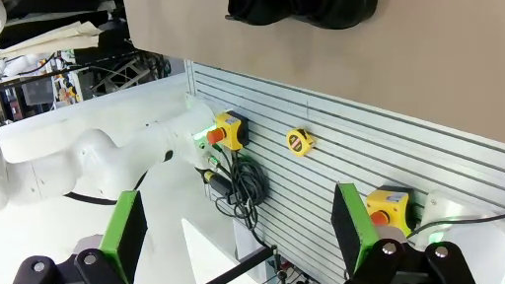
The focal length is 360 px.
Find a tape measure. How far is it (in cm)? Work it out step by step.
Position in the image: (302, 142)
Opposite edges: (289, 131), (309, 151)
Span in the image = sqrt((309 - 289)^2 + (151 - 131)^2) = 28 px
Physical span: about 6.2 cm
Depth = focal length * physical span / span in the image = 360 * 6.2 / 28 = 79.7 cm
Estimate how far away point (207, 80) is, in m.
1.051
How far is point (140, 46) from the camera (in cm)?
103.2
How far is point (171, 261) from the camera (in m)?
2.094
